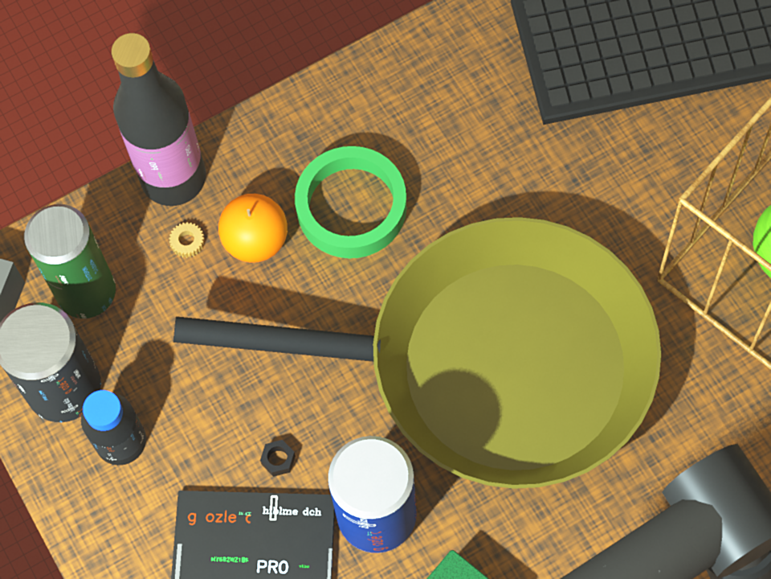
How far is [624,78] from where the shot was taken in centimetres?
163.8

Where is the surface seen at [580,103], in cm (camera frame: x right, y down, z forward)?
(17.5, -16.7, 163.4)

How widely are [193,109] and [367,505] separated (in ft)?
4.320

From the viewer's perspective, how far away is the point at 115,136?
8.532ft

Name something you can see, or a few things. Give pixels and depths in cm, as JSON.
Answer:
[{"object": "can", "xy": [70, 260], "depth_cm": 146.9}, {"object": "nut", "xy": [275, 448], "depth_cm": 153.0}]

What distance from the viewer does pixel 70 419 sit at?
5.073 ft

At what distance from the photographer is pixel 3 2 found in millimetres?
2688

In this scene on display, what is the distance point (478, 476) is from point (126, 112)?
0.413m

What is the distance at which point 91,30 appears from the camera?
266.6 centimetres

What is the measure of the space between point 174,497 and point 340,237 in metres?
0.265

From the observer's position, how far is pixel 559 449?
1526 mm

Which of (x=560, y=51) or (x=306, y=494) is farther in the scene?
(x=560, y=51)

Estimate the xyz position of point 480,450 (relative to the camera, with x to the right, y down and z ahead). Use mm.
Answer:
(80, 135, 1528)

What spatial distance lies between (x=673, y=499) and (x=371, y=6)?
1.627 m

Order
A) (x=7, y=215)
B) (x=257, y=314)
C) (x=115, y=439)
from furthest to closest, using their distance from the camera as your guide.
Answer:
(x=7, y=215)
(x=257, y=314)
(x=115, y=439)

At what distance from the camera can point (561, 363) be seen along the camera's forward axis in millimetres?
1554

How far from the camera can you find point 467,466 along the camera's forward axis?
4.939ft

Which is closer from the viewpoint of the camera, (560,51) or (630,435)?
(630,435)
